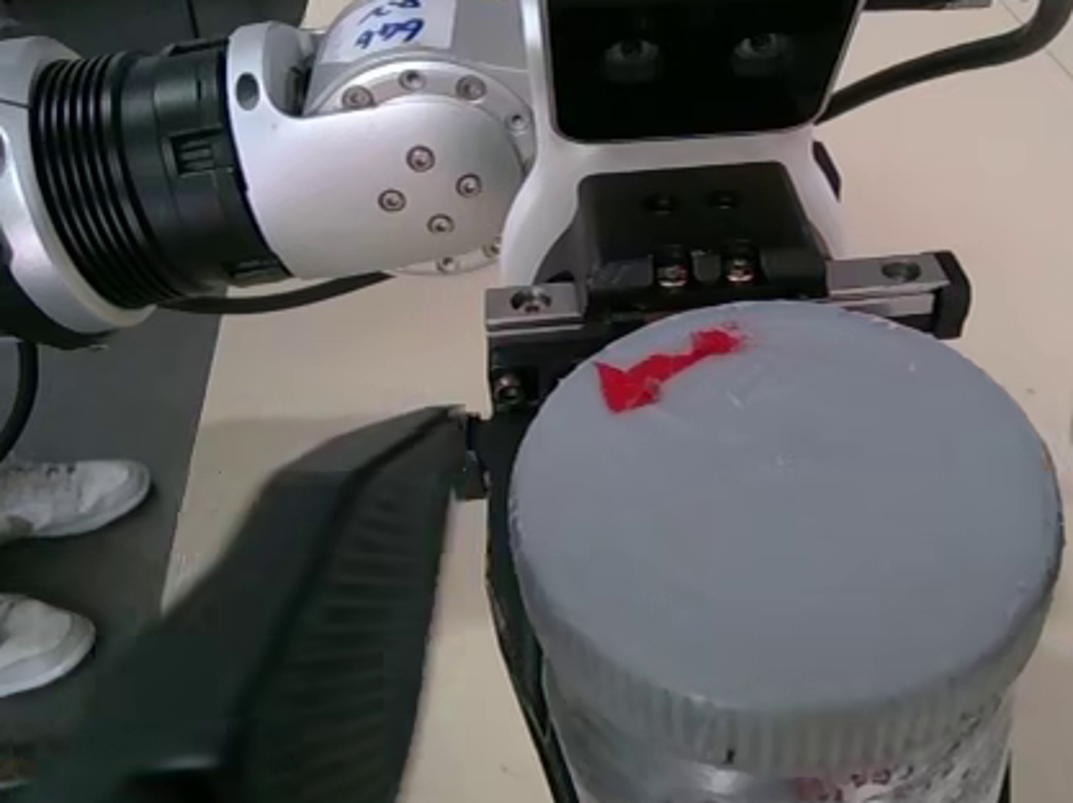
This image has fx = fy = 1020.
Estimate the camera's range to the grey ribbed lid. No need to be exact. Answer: 8 cm
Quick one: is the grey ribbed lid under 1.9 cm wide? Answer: no
